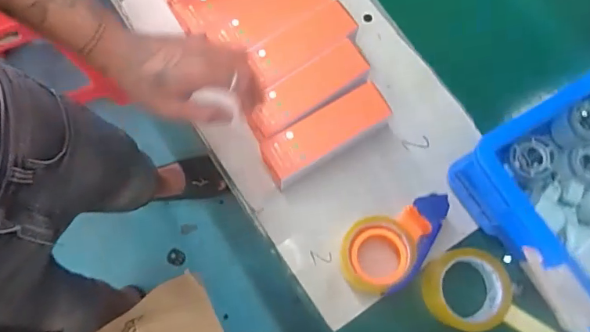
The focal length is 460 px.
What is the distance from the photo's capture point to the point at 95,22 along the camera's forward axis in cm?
42.2

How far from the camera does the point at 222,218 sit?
138.7 centimetres

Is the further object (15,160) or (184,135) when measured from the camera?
(184,135)

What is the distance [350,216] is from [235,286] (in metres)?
0.79

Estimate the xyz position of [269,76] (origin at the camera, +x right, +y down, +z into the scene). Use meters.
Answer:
(-0.035, -0.122, 0.630)

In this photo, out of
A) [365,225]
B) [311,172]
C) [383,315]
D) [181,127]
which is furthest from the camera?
[181,127]

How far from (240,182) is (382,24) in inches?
12.89

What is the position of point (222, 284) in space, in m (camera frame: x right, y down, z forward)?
(-0.210, 0.345, 1.346)

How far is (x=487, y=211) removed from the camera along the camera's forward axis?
613mm

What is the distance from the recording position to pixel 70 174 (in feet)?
2.04

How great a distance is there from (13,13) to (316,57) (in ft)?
1.19

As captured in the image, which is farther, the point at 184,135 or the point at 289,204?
the point at 184,135

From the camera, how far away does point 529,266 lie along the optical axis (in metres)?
0.60

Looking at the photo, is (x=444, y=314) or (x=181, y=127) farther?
(x=181, y=127)

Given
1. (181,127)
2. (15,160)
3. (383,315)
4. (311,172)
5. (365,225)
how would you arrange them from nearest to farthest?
(15,160), (365,225), (311,172), (383,315), (181,127)

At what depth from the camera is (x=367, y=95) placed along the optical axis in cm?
62.2

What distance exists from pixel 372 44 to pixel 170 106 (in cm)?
35.4

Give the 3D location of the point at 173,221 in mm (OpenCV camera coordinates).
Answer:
(-365, 168, 1390)

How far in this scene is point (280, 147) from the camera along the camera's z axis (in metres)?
0.60

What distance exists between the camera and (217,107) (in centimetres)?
48.5

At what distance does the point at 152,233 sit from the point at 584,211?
1.13 metres

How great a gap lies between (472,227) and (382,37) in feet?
1.01

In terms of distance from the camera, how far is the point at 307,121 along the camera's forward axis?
61.0 cm
